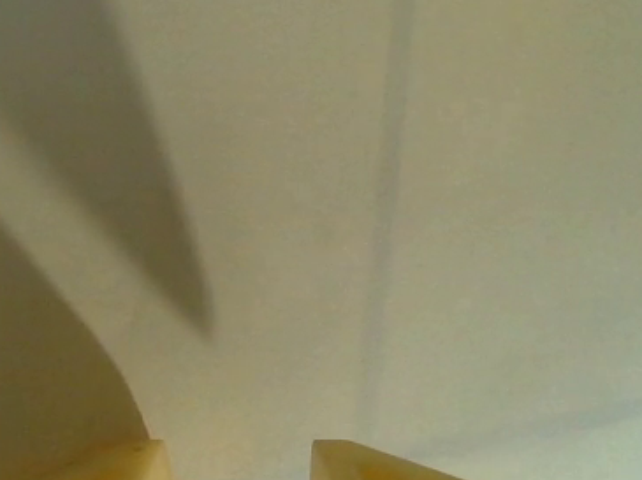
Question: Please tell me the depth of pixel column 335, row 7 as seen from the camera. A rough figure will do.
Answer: About 94 millimeters

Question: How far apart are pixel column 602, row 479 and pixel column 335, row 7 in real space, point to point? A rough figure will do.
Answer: About 110 millimeters

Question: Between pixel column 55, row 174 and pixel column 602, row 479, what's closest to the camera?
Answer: Pixel column 55, row 174

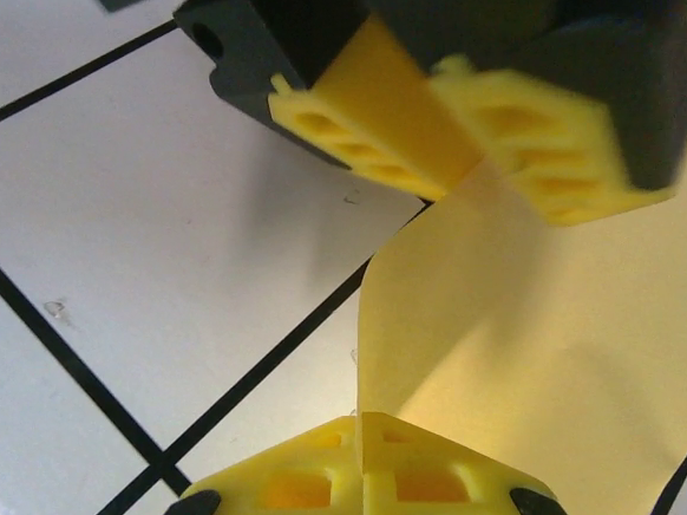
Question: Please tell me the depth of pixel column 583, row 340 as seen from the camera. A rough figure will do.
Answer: About 130 millimeters

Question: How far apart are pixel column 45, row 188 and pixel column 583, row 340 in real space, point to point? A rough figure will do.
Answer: About 153 millimeters

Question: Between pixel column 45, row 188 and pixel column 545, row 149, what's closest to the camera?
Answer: Pixel column 545, row 149

